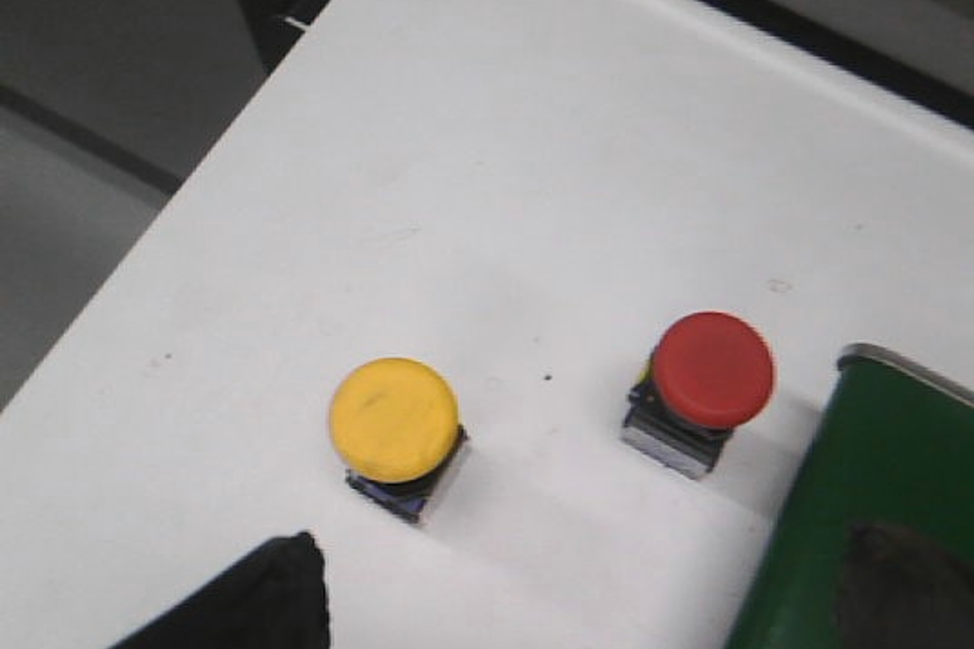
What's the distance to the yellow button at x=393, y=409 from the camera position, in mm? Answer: 263 mm
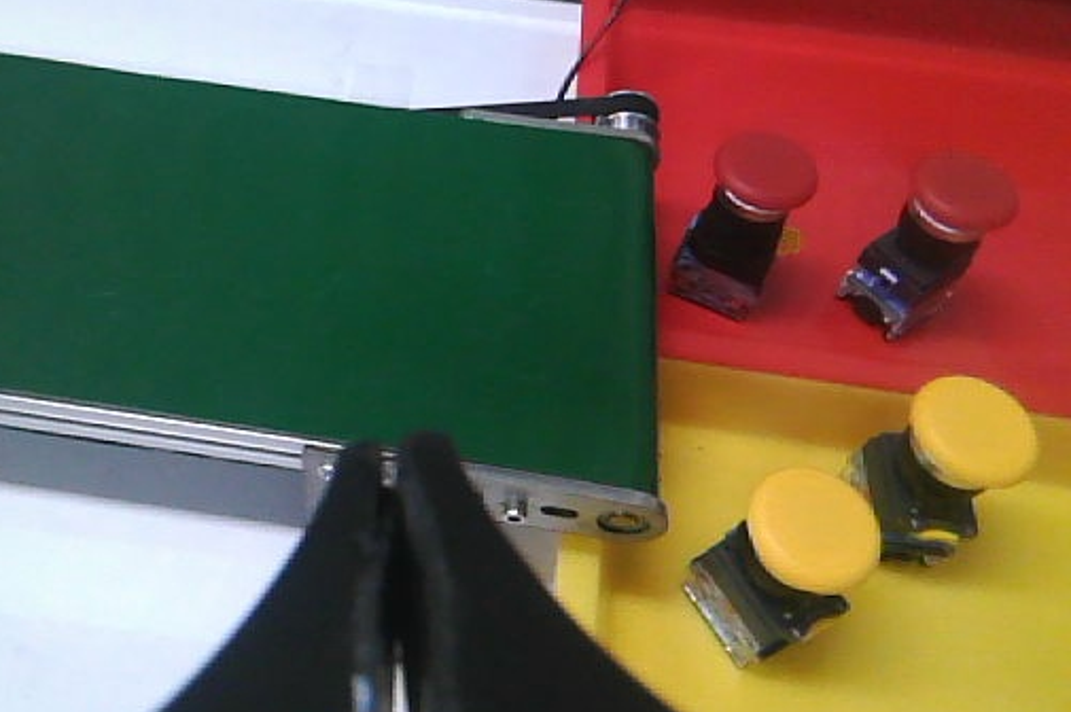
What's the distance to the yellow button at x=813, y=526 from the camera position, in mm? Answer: 301 mm
